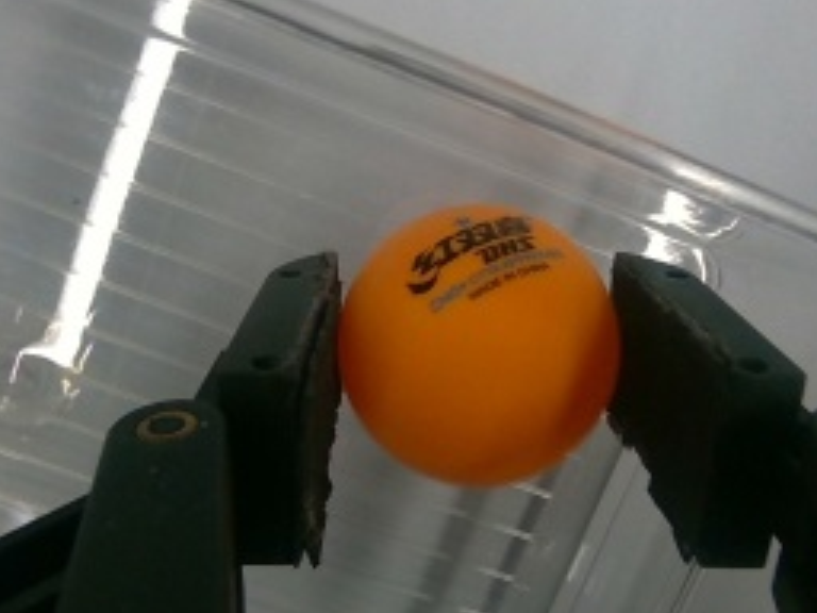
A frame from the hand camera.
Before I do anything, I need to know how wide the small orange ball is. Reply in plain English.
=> Best guess: 0.033 m.
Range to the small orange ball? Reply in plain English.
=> Looks like 0.076 m.
